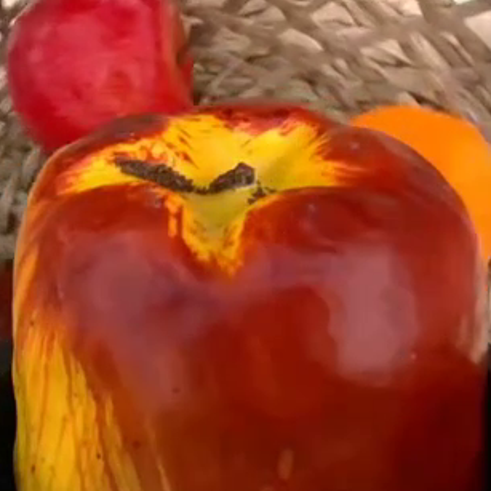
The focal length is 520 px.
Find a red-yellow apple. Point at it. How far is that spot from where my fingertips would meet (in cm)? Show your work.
Where the fingertips would meet: pixel (240, 330), depth: about 10.9 cm
Red-yellow apple: pixel (245, 328), depth: about 6.1 cm
Ahead = object depth - fingertip depth = 6.1 - 10.9 = -4.8 cm
Right of the fingertips: about -0.4 cm
Down from the fingertips: about -0.8 cm
Total distance = sqrt(ahead^2 + right^2 + down^2) = sqrt((-4.8)^2 + (-0.4)^2 + (-0.8)^2) = 4.9 cm
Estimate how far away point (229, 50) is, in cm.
24.8
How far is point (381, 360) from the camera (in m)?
0.063
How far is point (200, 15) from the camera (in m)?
0.237
